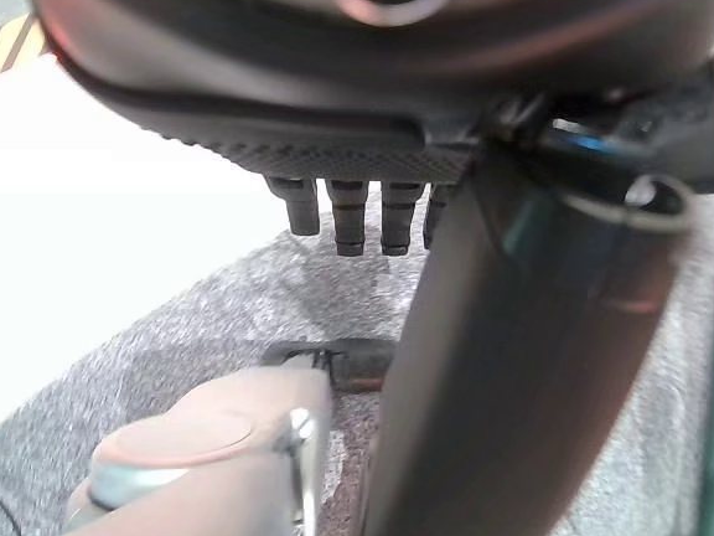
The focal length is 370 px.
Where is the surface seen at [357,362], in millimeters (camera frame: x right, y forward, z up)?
(1, 481, -123)

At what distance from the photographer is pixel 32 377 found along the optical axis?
498 mm

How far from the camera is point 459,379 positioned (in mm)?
65

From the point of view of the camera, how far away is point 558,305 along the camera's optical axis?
5.5cm

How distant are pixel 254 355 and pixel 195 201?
23.6cm

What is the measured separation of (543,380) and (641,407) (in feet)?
2.13

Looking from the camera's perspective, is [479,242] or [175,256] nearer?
[479,242]

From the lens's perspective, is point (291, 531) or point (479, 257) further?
point (291, 531)

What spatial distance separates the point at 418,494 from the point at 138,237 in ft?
1.86

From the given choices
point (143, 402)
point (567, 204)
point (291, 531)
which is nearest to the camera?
point (567, 204)

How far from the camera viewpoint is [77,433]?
489 millimetres

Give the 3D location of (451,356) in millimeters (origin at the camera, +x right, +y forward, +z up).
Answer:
(17, 65, -16)

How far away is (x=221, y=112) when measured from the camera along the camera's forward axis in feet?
0.21

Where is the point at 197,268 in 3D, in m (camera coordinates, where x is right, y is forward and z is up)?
(-0.223, 0.532, -0.001)

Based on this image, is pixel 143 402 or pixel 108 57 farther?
pixel 143 402

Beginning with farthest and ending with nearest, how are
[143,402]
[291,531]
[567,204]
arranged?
[143,402] > [291,531] > [567,204]

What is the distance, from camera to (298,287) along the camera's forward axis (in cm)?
53.5

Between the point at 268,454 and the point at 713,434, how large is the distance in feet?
2.23

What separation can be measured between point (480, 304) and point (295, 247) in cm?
49.7

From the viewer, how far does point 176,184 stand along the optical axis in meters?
0.55

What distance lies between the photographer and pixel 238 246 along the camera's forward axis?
541mm

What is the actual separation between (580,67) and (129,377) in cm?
58.7

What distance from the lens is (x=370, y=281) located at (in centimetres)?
54.2
